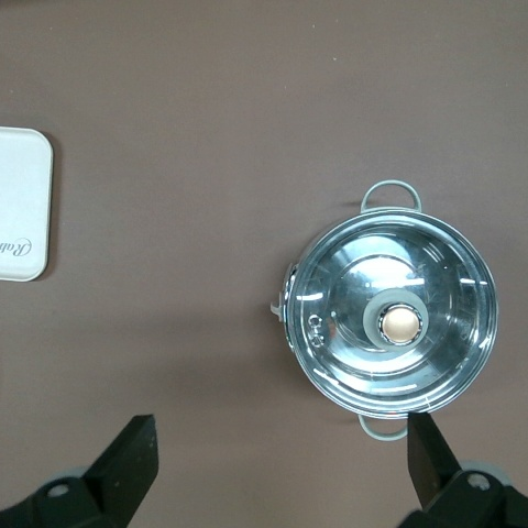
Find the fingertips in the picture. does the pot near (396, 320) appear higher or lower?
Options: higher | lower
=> higher
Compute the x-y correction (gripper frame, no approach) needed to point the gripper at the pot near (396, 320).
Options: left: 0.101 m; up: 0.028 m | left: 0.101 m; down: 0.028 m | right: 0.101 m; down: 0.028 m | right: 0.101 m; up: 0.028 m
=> right: 0.101 m; down: 0.028 m
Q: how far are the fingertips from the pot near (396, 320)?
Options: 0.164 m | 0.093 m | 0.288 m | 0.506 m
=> 0.288 m
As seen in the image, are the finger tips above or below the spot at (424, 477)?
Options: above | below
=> above
